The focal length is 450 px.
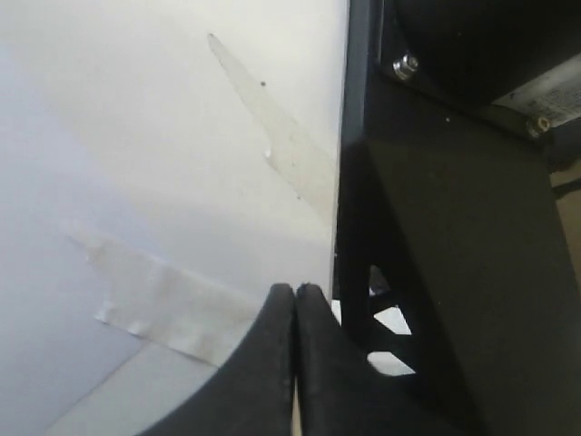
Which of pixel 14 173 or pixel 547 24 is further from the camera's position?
pixel 547 24

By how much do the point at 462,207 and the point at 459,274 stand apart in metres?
0.026

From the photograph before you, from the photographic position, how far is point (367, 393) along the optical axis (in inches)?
2.76

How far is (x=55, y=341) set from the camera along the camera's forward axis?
0.104 meters

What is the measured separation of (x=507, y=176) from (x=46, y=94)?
16.7 cm

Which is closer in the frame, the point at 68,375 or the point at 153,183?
the point at 68,375

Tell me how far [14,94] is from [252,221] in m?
0.071

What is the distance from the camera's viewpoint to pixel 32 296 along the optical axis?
4.12 inches

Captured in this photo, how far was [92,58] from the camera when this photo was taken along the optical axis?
129 millimetres

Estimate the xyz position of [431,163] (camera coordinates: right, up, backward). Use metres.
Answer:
(0.052, 0.012, -0.165)

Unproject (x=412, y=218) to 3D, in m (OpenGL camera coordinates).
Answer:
(0.043, -0.007, -0.156)

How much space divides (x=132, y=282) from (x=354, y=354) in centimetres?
6.2

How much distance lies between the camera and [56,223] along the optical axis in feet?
0.367

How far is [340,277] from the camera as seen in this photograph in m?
0.142

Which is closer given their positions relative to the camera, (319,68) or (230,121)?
(230,121)

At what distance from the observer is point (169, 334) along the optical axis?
11.5cm

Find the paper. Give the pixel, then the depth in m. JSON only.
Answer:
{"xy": [36, 273], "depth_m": 0.107}

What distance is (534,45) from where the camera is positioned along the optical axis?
146 mm
